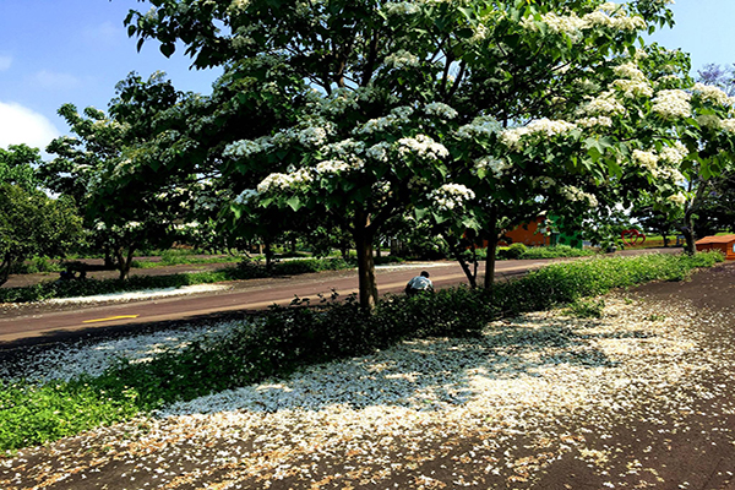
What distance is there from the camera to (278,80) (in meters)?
7.18

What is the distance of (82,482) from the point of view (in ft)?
14.6

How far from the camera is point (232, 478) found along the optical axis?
4402 millimetres

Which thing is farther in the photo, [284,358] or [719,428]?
[284,358]

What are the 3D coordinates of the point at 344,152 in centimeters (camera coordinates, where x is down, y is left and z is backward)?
(-125, 31, -619)

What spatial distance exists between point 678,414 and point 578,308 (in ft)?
22.9

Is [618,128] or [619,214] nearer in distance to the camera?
[618,128]

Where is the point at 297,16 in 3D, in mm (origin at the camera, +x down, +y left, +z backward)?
(-3836, 1183, -7699)

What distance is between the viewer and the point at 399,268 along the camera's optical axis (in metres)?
33.2

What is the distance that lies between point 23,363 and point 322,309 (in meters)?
6.03

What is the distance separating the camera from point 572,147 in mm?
5559

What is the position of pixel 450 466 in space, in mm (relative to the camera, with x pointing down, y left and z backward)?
(2185, -817, -4531)

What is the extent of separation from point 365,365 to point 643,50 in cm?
808

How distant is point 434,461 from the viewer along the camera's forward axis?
4633 millimetres

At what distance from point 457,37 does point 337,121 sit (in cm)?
218

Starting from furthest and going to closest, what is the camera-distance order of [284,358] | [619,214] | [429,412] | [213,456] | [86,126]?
[86,126] → [619,214] → [284,358] → [429,412] → [213,456]

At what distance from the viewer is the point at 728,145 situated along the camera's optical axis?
19.9ft

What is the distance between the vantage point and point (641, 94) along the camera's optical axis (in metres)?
6.52

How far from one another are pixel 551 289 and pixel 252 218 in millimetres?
10618

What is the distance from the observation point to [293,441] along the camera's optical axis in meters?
5.15

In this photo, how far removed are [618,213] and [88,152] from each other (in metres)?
23.7

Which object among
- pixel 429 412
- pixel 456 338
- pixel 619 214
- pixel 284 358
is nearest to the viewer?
pixel 429 412

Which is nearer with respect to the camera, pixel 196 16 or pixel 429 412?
pixel 429 412
